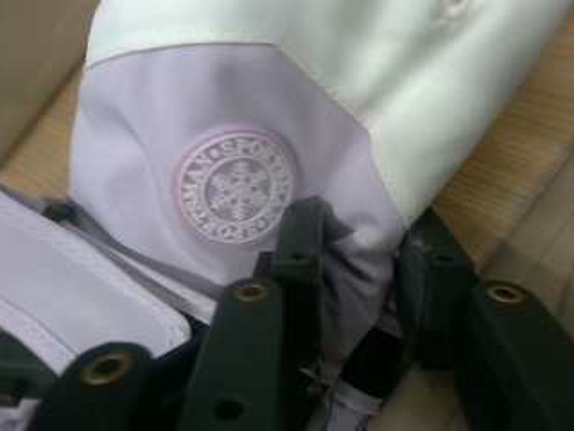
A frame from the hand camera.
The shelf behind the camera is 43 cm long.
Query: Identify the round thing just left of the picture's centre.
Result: It is a badge with a snowflake in the middle and lettering around it.
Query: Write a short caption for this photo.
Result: Dark gripper fingers reach around a piece of lavender and white fabric on a wood-grain surface.
Query: What's the distance from my viewpoint to the spot at (90, 139)? (in centimetres) No need to be exact. Spell it out.
Result: Ten centimetres.
Query: Give me the direct distance from the spot at (115, 78) to the round snowflake badge at (237, 184). (in centimetres) No need to be exact. Spell it out.
Result: Four centimetres.
Query: Tell me the distance between the camera and the round snowflake badge at (237, 184). (in centimetres) No need to be exact. Spell it out.
Result: Nine centimetres.
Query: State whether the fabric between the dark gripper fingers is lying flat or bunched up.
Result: The fabric is bunched up between the fingers.
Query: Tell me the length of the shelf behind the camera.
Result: 43 cm
